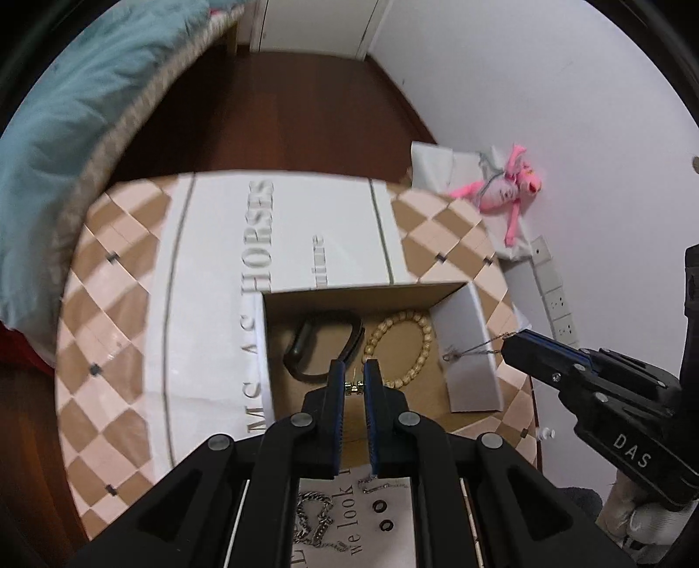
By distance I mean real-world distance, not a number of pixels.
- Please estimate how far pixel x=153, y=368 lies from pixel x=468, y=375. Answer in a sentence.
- The direct distance between pixel x=153, y=368 and pixel x=468, y=375 works out to 28.6 centimeters.
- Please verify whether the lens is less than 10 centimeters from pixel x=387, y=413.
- Yes
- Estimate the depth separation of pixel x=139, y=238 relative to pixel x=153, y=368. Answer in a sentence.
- Compared with pixel x=153, y=368, pixel x=139, y=238 is farther from the lens by 3.4 centimeters.
